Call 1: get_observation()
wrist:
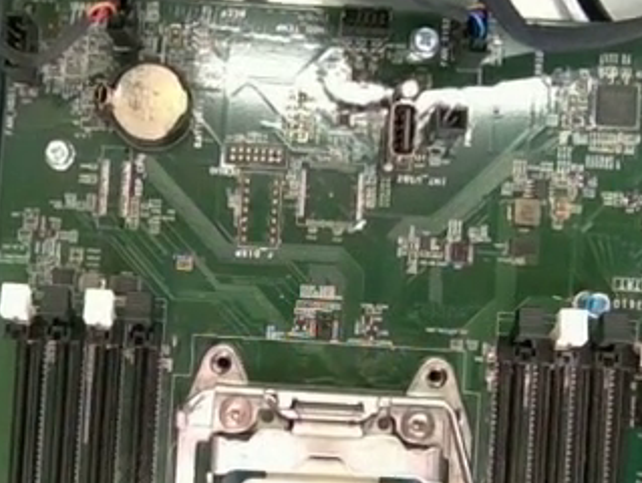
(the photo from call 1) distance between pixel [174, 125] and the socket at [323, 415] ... 8 cm
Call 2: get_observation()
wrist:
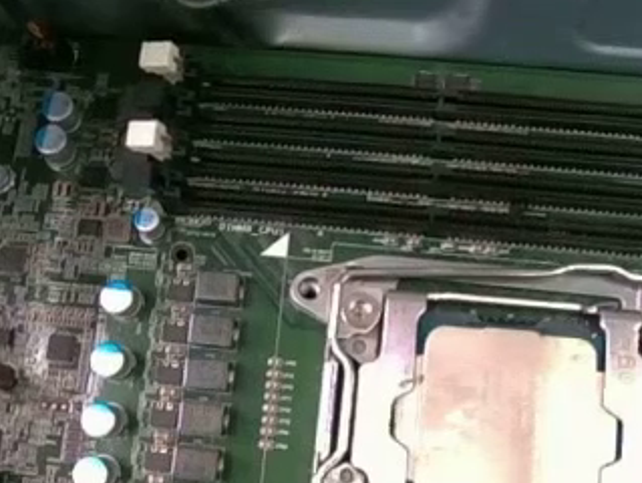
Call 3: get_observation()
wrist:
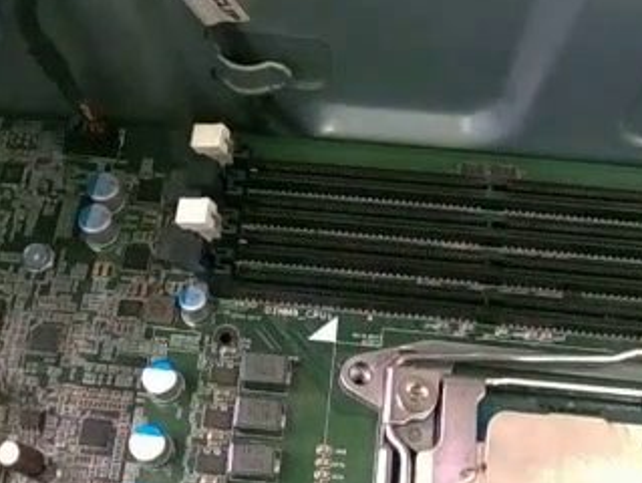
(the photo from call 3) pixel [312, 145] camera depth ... 21 cm
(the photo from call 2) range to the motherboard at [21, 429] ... 19 cm
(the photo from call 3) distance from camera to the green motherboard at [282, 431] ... 18 cm
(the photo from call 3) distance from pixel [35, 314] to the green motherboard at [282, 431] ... 7 cm
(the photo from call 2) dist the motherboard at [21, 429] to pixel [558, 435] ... 13 cm
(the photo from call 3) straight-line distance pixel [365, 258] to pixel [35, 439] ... 9 cm
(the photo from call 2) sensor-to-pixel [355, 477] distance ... 18 cm
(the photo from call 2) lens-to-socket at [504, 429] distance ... 18 cm
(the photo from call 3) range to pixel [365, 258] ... 19 cm
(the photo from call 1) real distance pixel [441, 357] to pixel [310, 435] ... 4 cm
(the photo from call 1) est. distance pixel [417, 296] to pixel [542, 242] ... 4 cm
